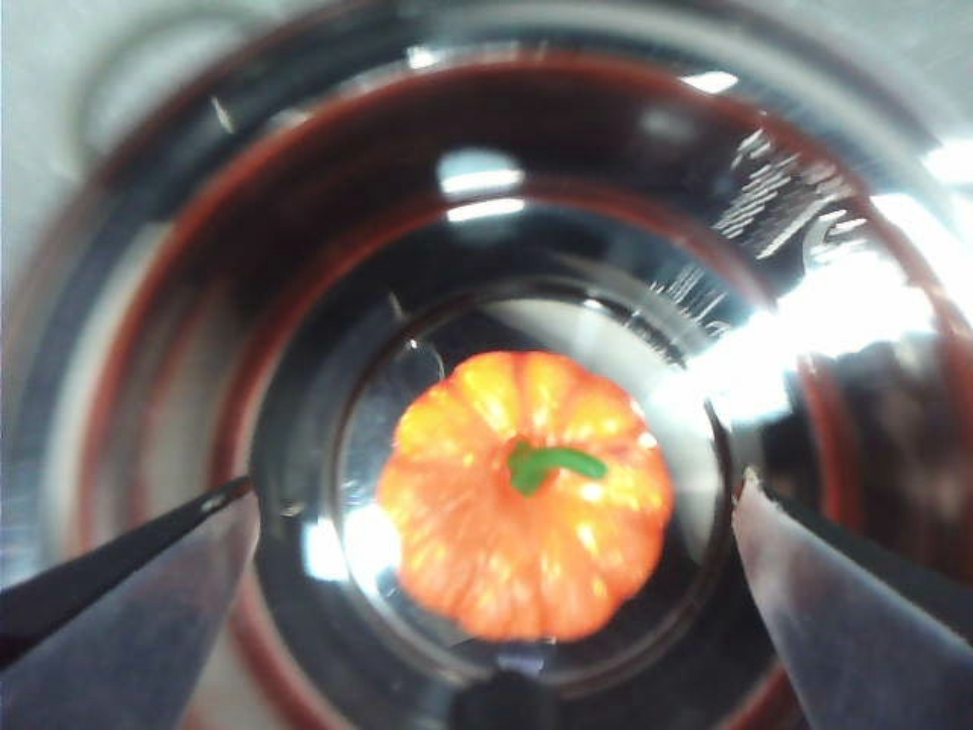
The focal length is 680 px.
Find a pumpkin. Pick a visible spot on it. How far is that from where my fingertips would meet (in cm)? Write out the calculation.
Where the fingertips would meet: pixel (498, 495), depth: about 13.4 cm
Pumpkin: pixel (525, 490), depth: about 16.6 cm
Ahead = object depth - fingertip depth = 16.6 - 13.4 = 3.2 cm
Right of the fingertips: about 0.7 cm
Down from the fingertips: about 0.5 cm
Distance = sqrt(ahead^2 + right^2 + down^2) = sqrt(3.2^2 + 0.7^2 + 0.5^2) = 3.3 cm
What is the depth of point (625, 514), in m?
0.165
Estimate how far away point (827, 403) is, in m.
0.197
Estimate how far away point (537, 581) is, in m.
0.162
